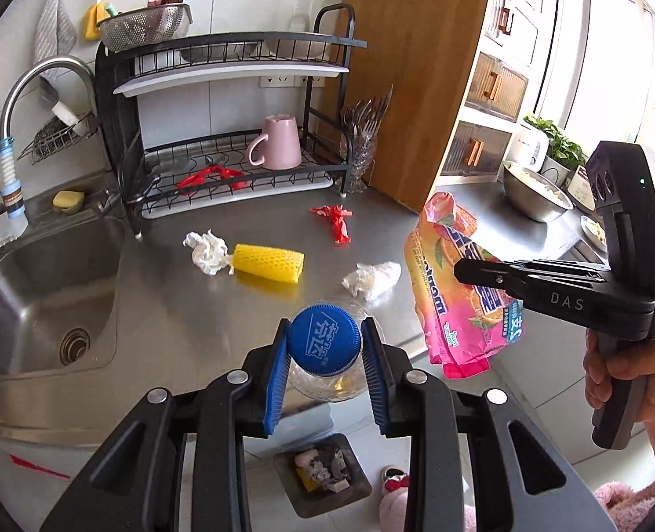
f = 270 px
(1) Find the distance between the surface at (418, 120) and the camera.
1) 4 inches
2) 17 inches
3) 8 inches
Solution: 2
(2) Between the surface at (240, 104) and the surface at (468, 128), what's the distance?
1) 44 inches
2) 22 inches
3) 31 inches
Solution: 2
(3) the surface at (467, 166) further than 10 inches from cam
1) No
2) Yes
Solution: 2
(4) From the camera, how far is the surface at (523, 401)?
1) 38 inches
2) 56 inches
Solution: 1
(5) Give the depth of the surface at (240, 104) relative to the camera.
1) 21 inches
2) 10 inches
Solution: 1
